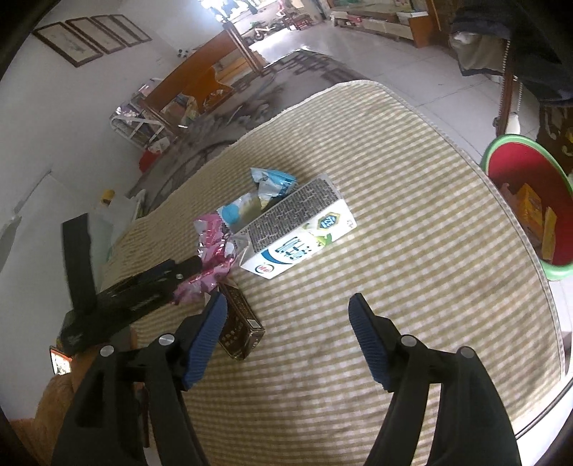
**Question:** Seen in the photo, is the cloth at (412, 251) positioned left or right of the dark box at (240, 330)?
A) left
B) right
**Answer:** B

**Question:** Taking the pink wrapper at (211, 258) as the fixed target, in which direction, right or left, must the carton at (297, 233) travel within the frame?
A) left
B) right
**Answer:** A

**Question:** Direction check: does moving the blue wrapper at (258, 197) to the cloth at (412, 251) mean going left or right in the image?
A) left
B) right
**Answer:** B

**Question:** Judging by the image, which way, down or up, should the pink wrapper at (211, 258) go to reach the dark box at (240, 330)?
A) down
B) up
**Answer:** A

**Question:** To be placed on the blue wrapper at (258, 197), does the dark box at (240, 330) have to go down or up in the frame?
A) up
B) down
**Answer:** A

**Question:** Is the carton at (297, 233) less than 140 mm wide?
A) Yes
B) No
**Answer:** A

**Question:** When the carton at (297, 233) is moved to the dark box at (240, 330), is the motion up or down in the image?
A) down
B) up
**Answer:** A

